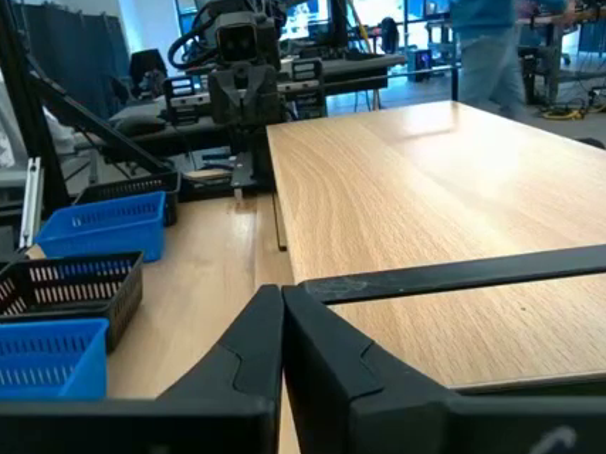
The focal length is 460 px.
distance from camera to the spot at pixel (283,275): 49.5 centimeters.
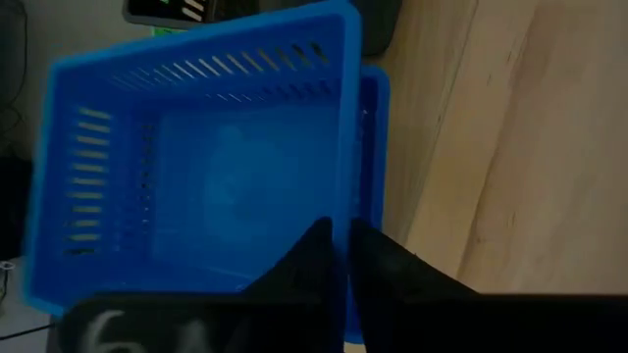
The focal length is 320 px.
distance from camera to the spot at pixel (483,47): 28.0 centimeters.
